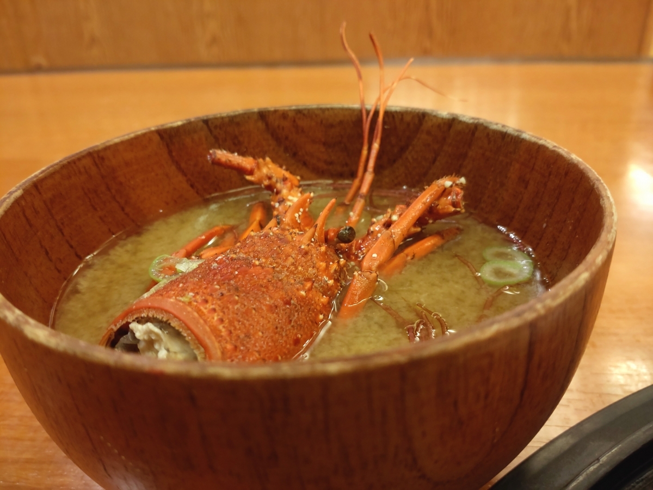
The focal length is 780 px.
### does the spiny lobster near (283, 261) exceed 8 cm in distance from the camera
yep

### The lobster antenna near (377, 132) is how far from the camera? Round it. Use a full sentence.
The camera sees the lobster antenna near (377, 132) at a depth of 22 cm.

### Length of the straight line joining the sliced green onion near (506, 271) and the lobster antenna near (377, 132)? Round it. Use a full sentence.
distance from the sliced green onion near (506, 271) to the lobster antenna near (377, 132) is roughly 6 cm

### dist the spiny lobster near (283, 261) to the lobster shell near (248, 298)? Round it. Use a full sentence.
The distance from the spiny lobster near (283, 261) to the lobster shell near (248, 298) is 2 cm.

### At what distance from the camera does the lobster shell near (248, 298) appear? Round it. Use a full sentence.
In camera coordinates, the lobster shell near (248, 298) has a depth of 17 cm.

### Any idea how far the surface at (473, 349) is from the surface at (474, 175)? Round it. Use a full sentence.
The real-world distance between the surface at (473, 349) and the surface at (474, 175) is approximately 10 cm.

